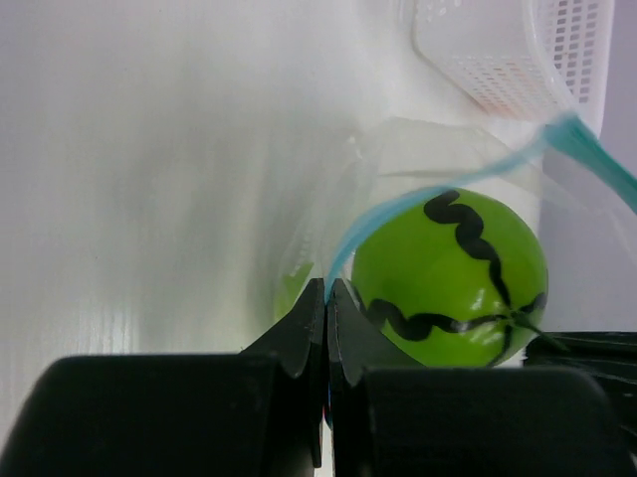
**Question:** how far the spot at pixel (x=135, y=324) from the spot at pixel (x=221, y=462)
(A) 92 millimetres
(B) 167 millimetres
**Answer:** B

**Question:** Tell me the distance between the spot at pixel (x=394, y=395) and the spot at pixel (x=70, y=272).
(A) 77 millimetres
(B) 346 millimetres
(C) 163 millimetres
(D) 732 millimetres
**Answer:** C

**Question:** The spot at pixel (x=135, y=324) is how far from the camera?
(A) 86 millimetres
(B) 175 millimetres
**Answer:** B

